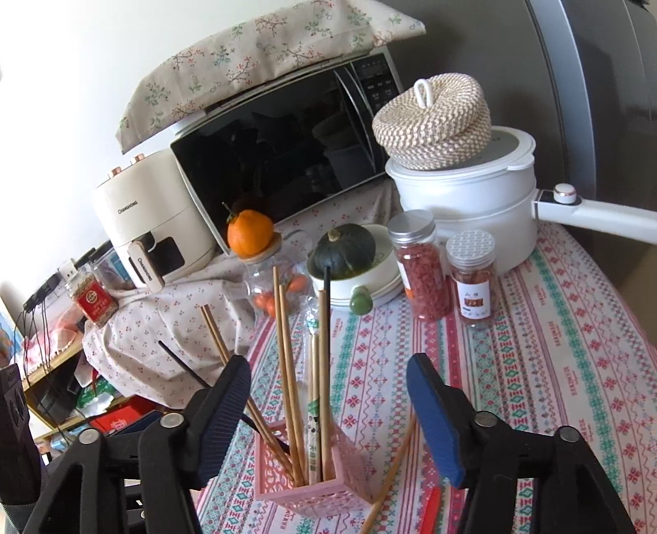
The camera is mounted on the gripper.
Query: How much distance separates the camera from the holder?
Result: approx. 18.9 centimeters
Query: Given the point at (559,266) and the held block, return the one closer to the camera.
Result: This photo doesn't show any held block.
